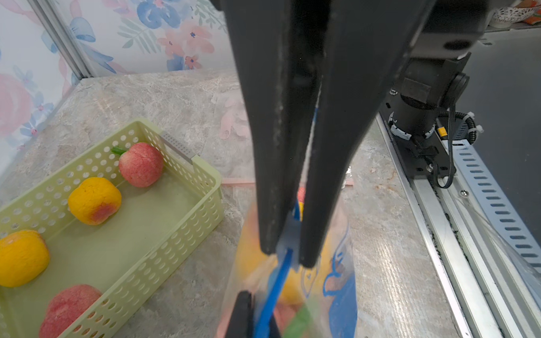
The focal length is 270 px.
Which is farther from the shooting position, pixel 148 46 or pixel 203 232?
pixel 148 46

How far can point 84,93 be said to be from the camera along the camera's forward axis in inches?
24.28

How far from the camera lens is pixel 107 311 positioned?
0.277 metres

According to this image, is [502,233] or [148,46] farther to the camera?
[148,46]

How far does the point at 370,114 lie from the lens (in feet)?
0.199

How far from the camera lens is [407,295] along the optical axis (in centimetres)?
32.7

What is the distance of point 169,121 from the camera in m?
0.532

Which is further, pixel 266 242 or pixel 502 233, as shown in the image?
pixel 502 233

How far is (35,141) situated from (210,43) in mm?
440

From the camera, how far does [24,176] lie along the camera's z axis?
0.469 meters

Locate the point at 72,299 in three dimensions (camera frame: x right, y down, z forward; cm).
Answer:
(-21.4, 13.1, 28.1)

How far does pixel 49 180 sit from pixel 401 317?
1.570ft

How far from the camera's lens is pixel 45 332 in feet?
0.867

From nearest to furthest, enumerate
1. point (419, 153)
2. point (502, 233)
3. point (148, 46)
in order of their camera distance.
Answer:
point (502, 233)
point (419, 153)
point (148, 46)

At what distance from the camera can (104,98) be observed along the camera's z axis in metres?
0.595

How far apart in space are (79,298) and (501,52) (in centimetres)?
84.7

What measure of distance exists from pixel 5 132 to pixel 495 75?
38.77 inches

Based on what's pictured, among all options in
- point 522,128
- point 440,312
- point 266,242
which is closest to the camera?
point 266,242

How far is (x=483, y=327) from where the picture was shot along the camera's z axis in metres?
0.308

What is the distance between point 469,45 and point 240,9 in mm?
72

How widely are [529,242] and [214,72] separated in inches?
23.92

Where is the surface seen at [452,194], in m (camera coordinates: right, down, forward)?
(0.253, 0.032, 0.395)

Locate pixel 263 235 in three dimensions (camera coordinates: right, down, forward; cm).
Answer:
(-0.2, 1.9, 8.3)
